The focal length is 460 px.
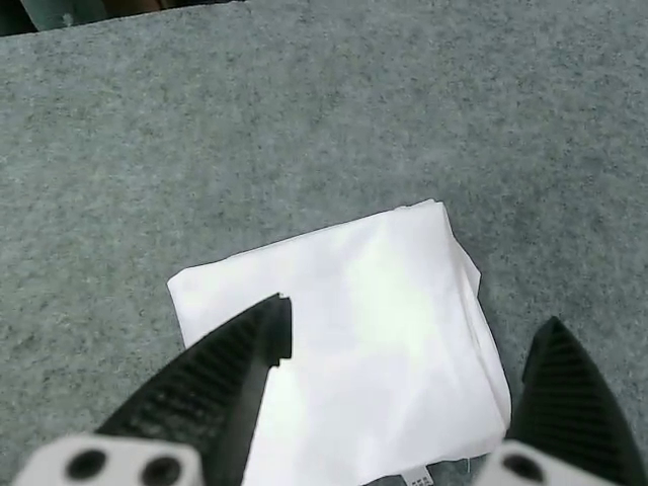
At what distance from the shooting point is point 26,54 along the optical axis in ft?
1.08

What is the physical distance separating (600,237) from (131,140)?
31.6cm

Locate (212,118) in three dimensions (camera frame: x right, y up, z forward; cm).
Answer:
(-7.3, 8.2, 31.8)

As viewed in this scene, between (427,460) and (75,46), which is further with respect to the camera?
(75,46)

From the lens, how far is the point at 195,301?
27.1 centimetres

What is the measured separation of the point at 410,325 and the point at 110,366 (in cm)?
17.8

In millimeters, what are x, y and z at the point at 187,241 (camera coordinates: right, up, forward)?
(-84, -3, 296)

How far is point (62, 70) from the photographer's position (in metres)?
0.33

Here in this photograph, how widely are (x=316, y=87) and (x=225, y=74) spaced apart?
0.07 metres

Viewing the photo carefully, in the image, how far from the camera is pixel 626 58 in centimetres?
33.1

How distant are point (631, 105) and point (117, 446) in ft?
1.22

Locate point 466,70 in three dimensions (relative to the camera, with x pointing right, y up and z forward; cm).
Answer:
(10.5, 11.9, 32.9)

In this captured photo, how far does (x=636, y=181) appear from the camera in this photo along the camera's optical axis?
0.31 meters

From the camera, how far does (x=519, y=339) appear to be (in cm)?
28.1

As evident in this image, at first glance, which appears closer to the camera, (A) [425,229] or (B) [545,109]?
(A) [425,229]

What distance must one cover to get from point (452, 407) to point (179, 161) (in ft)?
0.74

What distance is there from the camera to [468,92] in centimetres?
32.4

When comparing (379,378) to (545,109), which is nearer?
(379,378)

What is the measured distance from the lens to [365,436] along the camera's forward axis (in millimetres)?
243

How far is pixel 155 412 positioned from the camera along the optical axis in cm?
8.7

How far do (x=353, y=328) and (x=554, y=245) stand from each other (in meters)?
0.14
